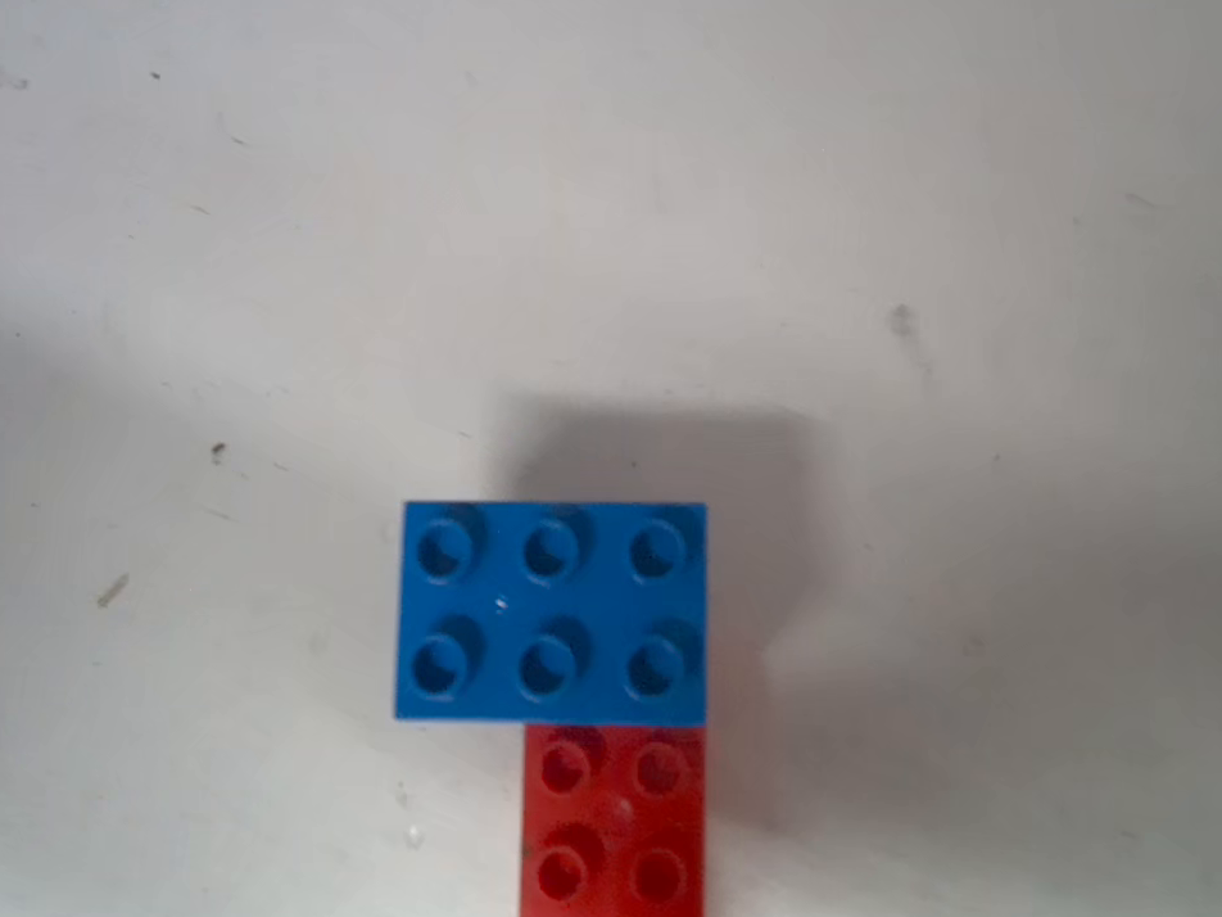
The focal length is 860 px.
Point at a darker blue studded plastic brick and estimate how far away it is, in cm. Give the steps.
Location: (547, 600)
Opposite edges: (400, 612), (704, 615)
Size in pixels = sqrt((704 - 400)^2 + (615 - 612)^2) = 304 px
Physical size ≈ 4.3 cm
Depth = focal length * physical size / size in pixels = 860 * 4.3 / 304 = 12.2 cm
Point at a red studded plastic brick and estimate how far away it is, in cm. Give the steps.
Location: (615, 781)
Opposite edges: (522, 873), (702, 877)
Size in pixels = sqrt((702 - 522)^2 + (877 - 873)^2) = 180 px
Physical size ≈ 2.8 cm
Depth = focal length * physical size / size in pixels = 860 * 2.8 / 180 = 13.4 cm
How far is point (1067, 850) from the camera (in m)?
0.159
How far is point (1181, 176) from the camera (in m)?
0.152
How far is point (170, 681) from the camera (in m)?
0.164
